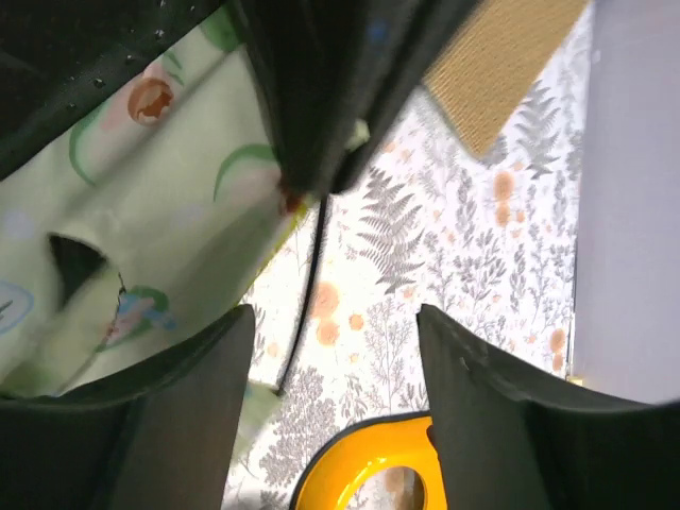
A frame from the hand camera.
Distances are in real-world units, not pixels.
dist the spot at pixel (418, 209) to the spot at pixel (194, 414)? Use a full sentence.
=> As the crow flies, the spot at pixel (418, 209) to the spot at pixel (194, 414) is 463 mm.
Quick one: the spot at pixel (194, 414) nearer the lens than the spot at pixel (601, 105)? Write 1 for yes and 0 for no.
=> 1
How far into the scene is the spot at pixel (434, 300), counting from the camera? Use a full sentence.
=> The image puts the spot at pixel (434, 300) at a depth of 554 mm.
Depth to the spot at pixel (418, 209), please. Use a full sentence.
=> In camera coordinates, the spot at pixel (418, 209) has a depth of 524 mm.
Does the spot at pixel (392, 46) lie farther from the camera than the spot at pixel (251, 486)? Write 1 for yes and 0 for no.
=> 0
